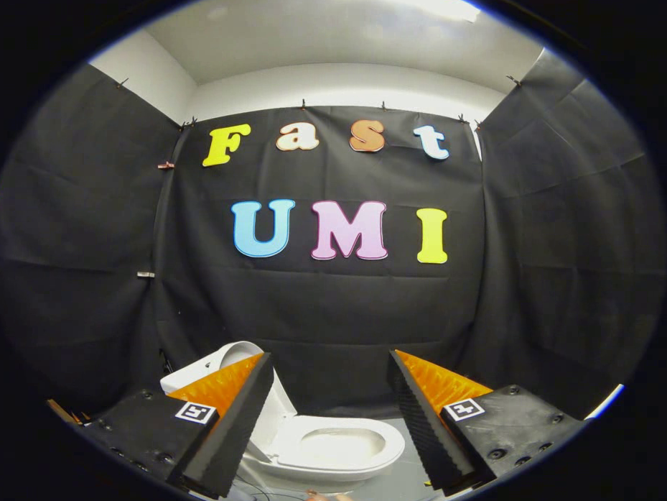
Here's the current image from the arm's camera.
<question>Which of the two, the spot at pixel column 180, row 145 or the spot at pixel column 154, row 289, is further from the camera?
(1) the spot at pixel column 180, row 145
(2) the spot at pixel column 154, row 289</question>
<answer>1</answer>
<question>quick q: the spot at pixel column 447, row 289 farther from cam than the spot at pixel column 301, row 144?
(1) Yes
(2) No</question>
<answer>2</answer>
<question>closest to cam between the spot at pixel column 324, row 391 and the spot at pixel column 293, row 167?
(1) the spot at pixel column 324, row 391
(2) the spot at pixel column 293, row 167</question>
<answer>1</answer>
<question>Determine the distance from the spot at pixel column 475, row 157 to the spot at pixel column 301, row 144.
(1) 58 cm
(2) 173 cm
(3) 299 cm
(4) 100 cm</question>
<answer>4</answer>
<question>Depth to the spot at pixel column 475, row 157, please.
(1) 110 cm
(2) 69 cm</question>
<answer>1</answer>
